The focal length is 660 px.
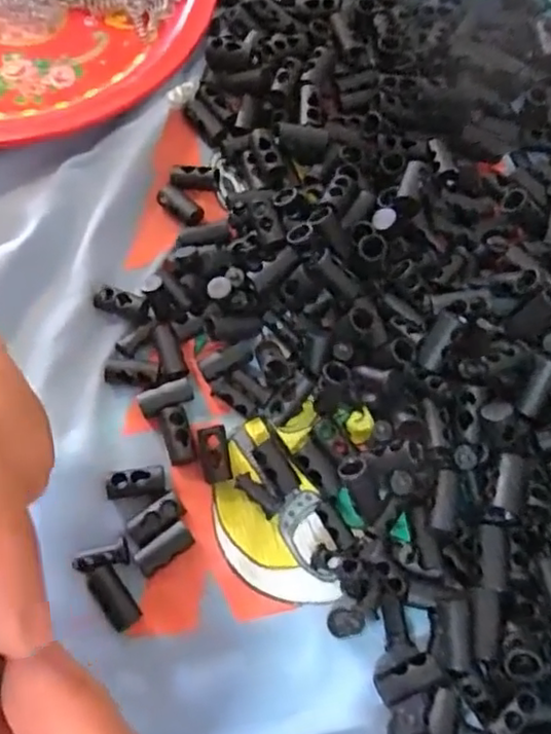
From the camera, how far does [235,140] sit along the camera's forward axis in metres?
0.250

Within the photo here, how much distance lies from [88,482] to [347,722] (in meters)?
0.104

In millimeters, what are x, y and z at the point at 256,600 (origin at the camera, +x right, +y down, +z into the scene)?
(-6, 70, 197)

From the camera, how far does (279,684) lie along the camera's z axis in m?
0.189

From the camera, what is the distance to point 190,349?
0.226 m

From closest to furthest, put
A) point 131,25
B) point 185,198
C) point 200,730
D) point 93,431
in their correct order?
point 200,730, point 93,431, point 185,198, point 131,25

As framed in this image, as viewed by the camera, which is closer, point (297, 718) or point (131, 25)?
point (297, 718)

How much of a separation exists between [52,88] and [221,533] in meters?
0.189

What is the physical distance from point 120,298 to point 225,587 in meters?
0.101

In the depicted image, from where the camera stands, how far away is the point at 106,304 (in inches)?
8.83

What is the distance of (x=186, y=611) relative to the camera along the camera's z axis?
0.195 m

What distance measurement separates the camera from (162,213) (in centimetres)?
24.2

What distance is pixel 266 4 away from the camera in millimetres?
269

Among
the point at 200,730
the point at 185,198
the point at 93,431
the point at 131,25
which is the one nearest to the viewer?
the point at 200,730

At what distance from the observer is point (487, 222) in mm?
235

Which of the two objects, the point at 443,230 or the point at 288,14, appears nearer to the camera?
the point at 443,230

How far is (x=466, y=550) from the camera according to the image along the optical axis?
199mm

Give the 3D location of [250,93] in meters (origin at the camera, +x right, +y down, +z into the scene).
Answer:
(-0.010, -0.107, 0.257)

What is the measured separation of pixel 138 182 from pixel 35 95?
0.214ft

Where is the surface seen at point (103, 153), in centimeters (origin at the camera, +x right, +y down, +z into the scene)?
(-6.5, -8.0, 24.3)

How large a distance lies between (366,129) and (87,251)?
113mm

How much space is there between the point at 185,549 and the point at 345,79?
187mm
